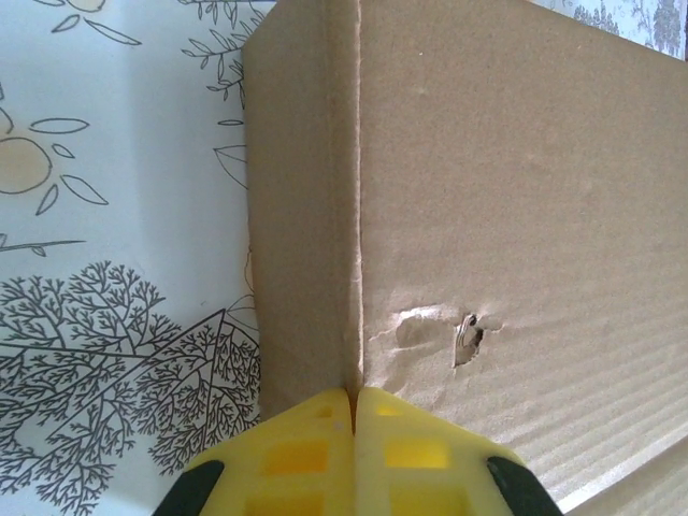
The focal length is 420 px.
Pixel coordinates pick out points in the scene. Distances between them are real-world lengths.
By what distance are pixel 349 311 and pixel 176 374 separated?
0.056 m

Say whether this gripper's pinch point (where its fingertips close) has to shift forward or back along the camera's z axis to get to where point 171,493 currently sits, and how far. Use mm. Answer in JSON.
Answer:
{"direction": "back", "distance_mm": 37}

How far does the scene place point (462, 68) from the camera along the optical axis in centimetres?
10.6

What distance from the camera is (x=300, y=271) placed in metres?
0.105

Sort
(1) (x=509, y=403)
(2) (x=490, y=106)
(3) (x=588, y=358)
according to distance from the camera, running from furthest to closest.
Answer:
(3) (x=588, y=358), (1) (x=509, y=403), (2) (x=490, y=106)

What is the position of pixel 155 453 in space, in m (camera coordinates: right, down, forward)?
(-0.052, 0.052, 0.111)

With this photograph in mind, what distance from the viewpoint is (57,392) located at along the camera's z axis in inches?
3.76

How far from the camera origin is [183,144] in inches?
4.40

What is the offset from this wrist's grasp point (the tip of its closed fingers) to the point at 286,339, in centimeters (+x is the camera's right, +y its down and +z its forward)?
(-1.9, -1.2, 2.1)

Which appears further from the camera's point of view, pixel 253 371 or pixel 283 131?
pixel 253 371

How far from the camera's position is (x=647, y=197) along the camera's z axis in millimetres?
174

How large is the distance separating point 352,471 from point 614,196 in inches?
5.89

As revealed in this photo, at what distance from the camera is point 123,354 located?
0.343 feet

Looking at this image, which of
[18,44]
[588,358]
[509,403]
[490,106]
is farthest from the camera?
[588,358]

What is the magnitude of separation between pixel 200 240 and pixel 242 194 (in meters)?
0.019

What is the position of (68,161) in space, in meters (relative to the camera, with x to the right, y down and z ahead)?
(-0.064, -0.022, 0.094)

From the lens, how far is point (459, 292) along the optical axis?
114 millimetres

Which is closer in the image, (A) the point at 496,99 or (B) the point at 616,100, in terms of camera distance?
(A) the point at 496,99

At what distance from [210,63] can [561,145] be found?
11.0 cm

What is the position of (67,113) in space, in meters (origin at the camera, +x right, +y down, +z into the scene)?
(-0.063, -0.033, 0.094)

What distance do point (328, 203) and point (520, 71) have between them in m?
0.074

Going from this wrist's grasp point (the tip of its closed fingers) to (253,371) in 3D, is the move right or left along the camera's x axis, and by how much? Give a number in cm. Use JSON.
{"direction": "left", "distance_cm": 3.1}

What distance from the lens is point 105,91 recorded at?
0.099 m

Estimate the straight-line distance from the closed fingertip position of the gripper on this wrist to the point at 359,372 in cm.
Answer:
0.9

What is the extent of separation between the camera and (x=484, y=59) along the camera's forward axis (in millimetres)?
110

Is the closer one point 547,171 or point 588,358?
point 547,171

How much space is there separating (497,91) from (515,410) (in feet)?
0.325
